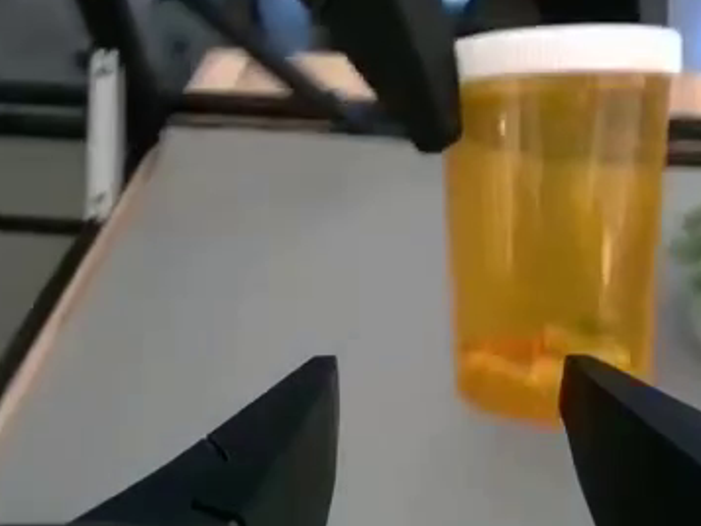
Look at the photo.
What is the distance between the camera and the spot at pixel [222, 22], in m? 0.573 m
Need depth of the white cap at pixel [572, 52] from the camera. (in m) 0.104 m
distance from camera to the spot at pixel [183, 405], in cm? 47.3 cm
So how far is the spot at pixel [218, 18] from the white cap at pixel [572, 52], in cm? 52.1 cm
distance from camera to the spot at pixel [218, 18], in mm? 571 mm
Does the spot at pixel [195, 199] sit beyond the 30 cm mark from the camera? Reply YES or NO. YES
